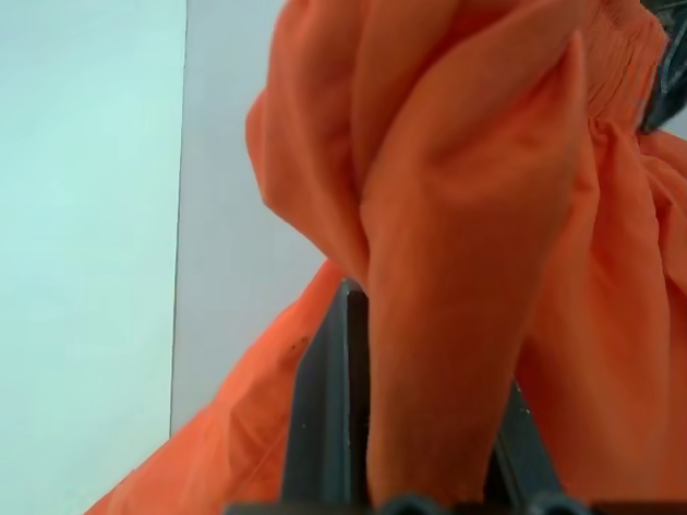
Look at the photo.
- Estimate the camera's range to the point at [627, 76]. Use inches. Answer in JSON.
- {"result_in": 5.6}
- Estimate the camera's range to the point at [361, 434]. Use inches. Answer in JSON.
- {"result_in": 2.7}
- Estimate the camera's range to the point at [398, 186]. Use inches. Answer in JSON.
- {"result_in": 2.9}
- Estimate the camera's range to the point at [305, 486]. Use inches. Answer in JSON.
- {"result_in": 2.6}
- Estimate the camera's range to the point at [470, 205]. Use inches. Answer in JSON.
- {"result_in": 2.7}
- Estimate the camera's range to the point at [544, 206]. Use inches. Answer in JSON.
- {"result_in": 2.9}
